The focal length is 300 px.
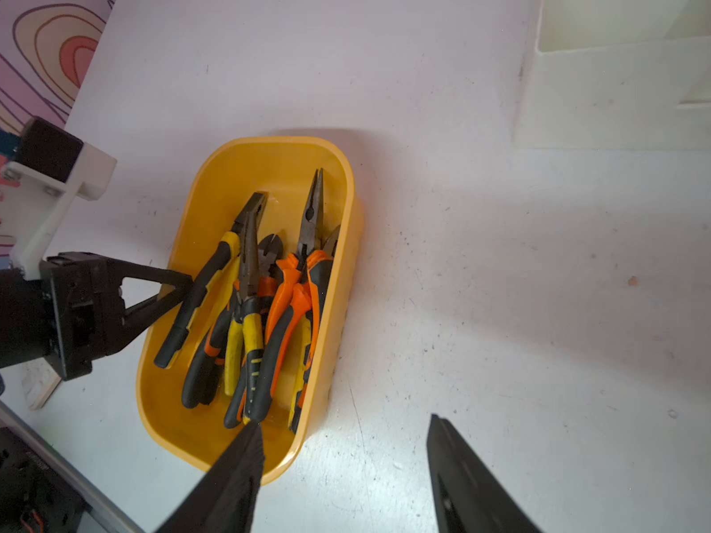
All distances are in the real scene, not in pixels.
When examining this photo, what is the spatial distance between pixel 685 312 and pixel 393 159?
0.235m

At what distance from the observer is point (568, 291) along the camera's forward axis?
0.712 feet

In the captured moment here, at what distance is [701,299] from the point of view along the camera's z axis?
193mm

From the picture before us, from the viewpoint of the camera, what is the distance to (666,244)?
205mm

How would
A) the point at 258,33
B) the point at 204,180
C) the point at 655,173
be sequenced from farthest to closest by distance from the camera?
the point at 258,33
the point at 204,180
the point at 655,173

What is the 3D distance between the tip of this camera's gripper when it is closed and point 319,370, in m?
0.115

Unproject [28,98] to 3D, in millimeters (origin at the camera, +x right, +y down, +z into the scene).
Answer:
(-581, -279, 522)

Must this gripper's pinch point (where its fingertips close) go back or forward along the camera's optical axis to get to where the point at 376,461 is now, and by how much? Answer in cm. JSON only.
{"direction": "forward", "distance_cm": 14.0}

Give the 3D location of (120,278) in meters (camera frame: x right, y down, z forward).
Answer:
(-0.169, 0.008, 0.213)

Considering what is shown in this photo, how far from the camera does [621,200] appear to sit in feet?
0.718

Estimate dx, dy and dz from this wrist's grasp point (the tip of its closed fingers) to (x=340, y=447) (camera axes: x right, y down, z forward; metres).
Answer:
(-0.013, 0.088, 0.151)

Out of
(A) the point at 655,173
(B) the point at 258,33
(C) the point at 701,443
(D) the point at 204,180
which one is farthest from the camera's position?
(B) the point at 258,33

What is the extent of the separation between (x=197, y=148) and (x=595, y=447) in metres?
0.479

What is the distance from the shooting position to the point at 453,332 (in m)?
0.235

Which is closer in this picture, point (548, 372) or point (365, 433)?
point (548, 372)

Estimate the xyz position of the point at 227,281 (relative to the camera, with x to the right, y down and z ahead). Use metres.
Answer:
(-0.127, 0.014, 0.294)

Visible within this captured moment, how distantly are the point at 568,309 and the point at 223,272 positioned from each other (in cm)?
29.1

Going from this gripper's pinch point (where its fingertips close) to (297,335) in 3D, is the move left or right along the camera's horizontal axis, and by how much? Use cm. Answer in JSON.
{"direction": "left", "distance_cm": 5.2}

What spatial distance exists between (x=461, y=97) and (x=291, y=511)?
371mm

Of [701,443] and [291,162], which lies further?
[291,162]

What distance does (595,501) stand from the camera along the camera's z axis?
189 millimetres

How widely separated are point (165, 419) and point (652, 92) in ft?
1.325

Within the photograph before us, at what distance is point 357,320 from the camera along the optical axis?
0.264 metres

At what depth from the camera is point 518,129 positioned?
230mm

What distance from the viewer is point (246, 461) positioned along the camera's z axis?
0.078 metres

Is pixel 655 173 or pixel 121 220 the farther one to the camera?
pixel 121 220

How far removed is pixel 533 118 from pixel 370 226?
146 millimetres
